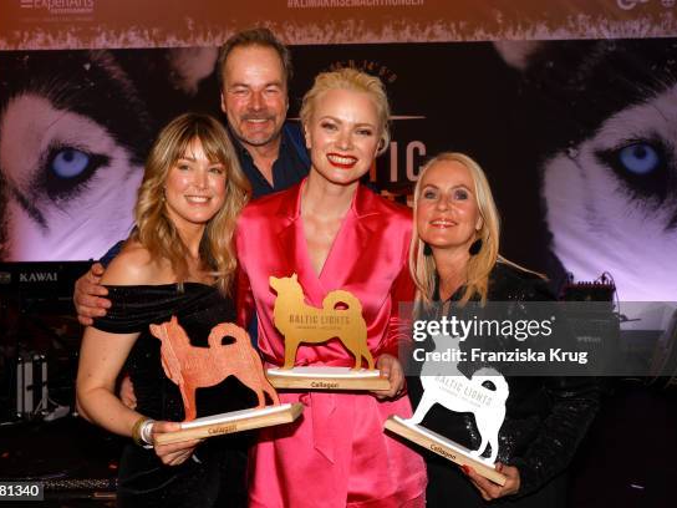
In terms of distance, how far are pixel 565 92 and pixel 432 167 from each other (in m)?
5.55

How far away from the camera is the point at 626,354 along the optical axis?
23.6 ft

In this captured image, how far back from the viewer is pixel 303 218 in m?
2.20

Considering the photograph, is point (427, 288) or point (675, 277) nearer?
point (427, 288)

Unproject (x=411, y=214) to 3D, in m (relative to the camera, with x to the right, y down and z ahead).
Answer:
(0.23, -0.12, 2.21)

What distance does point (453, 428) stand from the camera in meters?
1.96

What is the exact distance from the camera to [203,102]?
23.5 feet

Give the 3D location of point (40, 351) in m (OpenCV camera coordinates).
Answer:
(-2.68, 0.88, 6.22)

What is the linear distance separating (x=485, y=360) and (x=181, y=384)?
32.4 inches

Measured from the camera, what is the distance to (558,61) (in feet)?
23.0

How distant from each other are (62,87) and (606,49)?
5.61 meters

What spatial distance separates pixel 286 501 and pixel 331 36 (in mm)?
5819

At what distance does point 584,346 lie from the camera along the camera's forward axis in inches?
79.1

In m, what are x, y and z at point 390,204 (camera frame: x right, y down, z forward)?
(0.17, -0.16, 2.24)

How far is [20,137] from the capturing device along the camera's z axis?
24.4 ft

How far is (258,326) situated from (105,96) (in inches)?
230

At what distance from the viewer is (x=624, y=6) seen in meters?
6.95

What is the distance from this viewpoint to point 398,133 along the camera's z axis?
7.10 metres

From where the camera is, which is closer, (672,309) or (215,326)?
(215,326)

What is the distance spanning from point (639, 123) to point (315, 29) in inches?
133

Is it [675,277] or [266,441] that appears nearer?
[266,441]
